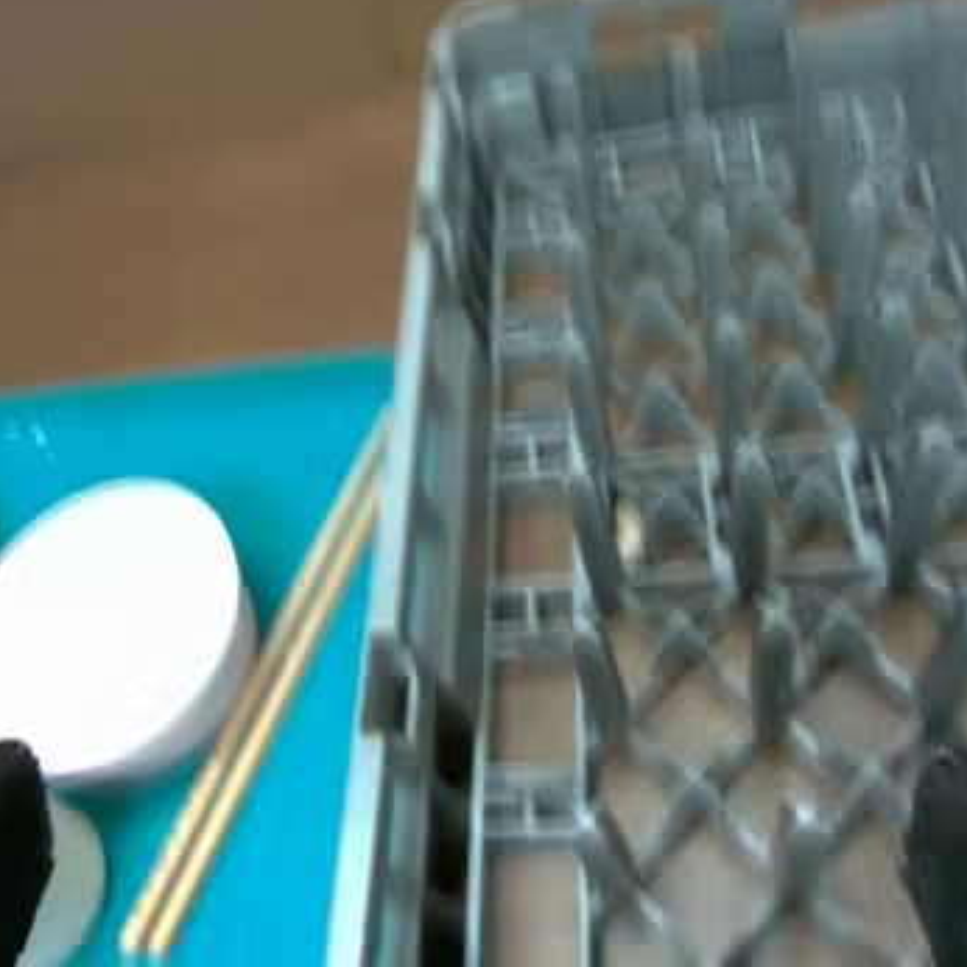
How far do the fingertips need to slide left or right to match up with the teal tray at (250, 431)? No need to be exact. 0.11 m to the left or so.
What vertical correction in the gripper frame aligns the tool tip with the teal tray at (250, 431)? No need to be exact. The gripper should go 0.10 m down.
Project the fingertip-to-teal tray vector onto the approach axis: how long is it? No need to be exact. 0.34 m forward.
